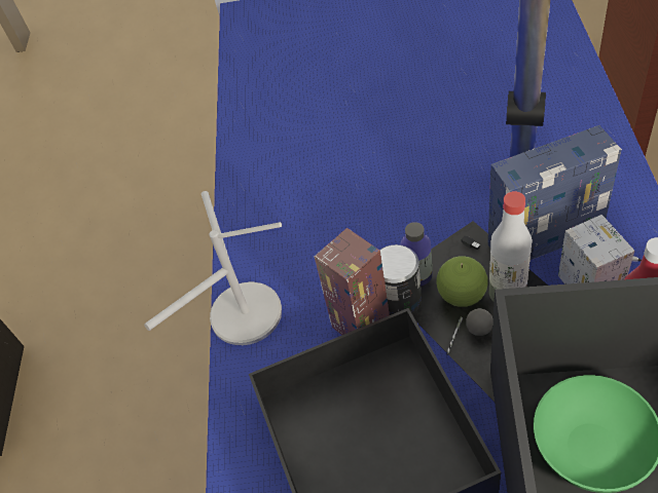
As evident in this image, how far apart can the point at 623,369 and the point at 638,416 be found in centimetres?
9.5

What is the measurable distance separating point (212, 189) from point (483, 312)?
1790 millimetres

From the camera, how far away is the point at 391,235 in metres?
1.37

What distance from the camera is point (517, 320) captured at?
104.3 centimetres

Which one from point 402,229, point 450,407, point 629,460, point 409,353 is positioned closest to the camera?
point 629,460

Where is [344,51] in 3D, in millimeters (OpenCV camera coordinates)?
(35, -432, 1704)

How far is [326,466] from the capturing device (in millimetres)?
1115

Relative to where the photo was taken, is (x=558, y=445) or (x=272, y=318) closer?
(x=558, y=445)

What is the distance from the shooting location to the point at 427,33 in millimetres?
1705

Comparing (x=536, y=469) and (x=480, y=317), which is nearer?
(x=536, y=469)

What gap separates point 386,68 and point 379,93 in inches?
3.25

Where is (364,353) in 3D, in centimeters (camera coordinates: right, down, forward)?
(5.6, 17.0, 121.7)

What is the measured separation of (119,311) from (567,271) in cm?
169.9

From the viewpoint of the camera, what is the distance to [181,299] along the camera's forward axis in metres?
1.15

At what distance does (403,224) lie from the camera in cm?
137.8

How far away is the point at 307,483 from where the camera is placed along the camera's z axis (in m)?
1.10

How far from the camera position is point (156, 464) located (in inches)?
85.97
